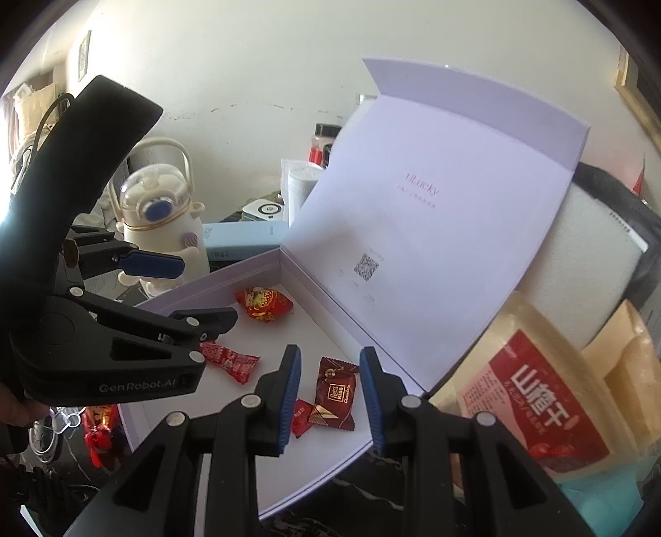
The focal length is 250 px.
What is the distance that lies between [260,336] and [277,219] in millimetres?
219

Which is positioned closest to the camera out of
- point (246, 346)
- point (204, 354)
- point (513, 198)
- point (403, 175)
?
point (513, 198)

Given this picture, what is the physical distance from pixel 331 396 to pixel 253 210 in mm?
348

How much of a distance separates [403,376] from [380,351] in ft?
0.100

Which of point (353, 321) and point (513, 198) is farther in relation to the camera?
point (353, 321)

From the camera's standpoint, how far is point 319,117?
40.0 centimetres

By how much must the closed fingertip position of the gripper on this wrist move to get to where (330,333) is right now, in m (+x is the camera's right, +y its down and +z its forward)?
(0.001, 0.015, 0.143)

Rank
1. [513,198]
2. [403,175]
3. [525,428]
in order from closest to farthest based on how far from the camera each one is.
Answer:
[525,428], [513,198], [403,175]

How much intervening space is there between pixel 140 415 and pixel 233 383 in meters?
0.106

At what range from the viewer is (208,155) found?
57.0cm

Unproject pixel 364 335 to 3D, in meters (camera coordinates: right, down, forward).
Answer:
(0.032, 0.044, 0.225)

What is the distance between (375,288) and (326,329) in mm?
83

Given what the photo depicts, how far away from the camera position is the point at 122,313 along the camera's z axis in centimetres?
8.2

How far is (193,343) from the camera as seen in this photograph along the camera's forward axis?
10.6 centimetres

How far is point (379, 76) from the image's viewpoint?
0.658ft

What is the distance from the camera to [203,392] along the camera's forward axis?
212 millimetres

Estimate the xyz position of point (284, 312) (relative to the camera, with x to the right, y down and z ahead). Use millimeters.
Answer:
(-48, 29, 275)

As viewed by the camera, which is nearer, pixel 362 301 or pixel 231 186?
pixel 362 301

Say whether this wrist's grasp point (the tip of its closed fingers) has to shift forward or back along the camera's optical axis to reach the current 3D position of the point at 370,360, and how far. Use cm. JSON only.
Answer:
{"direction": "back", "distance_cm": 2.4}

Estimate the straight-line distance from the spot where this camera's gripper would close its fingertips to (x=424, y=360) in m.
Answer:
0.099

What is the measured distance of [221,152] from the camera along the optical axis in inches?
21.52

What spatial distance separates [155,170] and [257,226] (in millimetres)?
194

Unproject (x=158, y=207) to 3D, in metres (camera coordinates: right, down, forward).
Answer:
(-0.156, -0.072, 0.187)

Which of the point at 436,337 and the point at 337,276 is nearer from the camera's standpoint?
the point at 436,337

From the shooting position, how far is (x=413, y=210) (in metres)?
0.202

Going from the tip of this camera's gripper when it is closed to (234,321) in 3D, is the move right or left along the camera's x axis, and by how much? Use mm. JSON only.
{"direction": "left", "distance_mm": 64}

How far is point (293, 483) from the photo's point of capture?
16.5 cm
